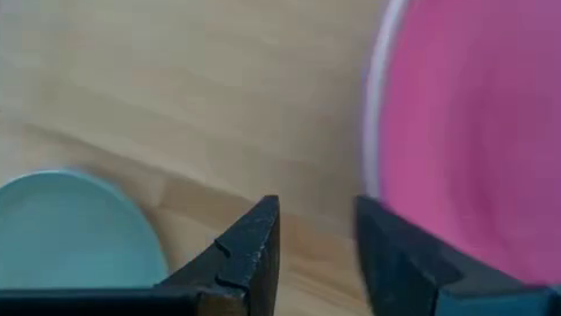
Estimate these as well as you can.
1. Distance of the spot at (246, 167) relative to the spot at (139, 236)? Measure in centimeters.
20.2
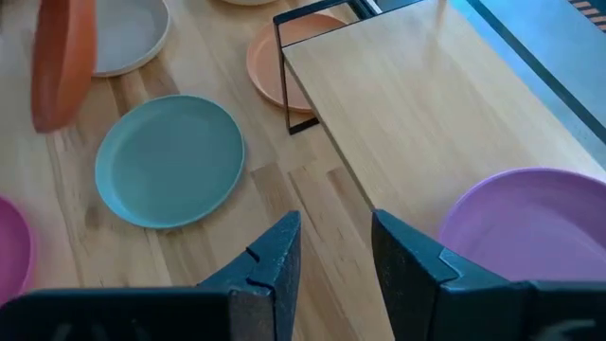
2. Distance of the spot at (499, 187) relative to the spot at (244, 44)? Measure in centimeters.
41.8
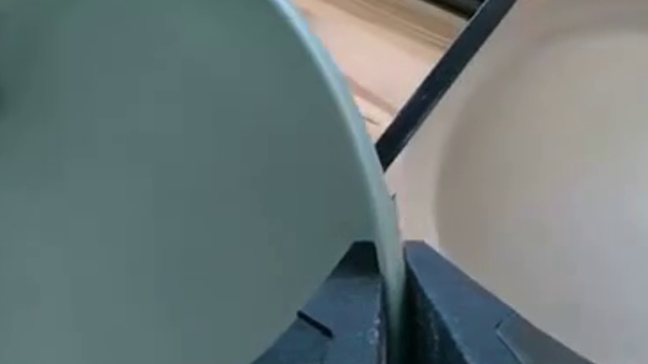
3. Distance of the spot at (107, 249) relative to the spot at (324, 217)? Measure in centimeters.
7.2
